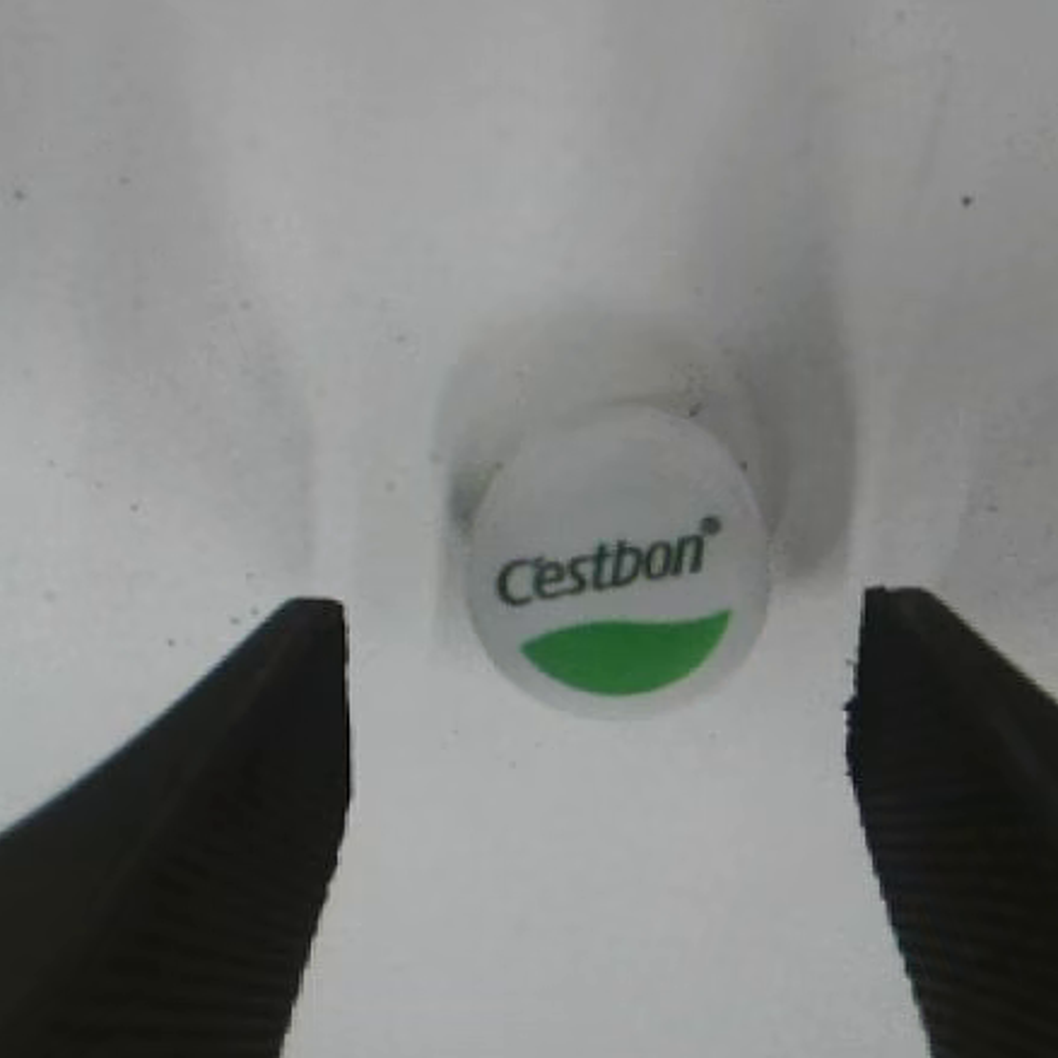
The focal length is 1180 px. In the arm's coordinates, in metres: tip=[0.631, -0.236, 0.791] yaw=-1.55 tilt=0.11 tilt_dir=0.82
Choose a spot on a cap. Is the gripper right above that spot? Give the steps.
Cap: pixel (615, 560)
Going straight down, the gripper lands at: (606, 683)
Gap right in the picture: about 0.001 m
Gap up in the picture: about 0.015 m
Picture right, in the arm's axes = (cos(yaw), sin(yaw)) = (cos(-1.55), sin(-1.55)) = (0.021, -1.000)
Picture up, in the arm's axes = (-sin(yaw), cos(yaw)) = (1.000, 0.021)
Move = gap right * picture right + gap up * picture up = 0.001 * (0.021, -1.000) + 0.015 * (1.000, 0.021) = (0.015, -0.001) m
Target = tip + move = (0.631, -0.236) + (0.015, -0.001) = (0.646, -0.237) m
Length of the move = sqrt(0.015^2 + (-0.001)^2) = 0.015 m
Lined up (within 0.02 m)? 0.015 < 0.02, so yes
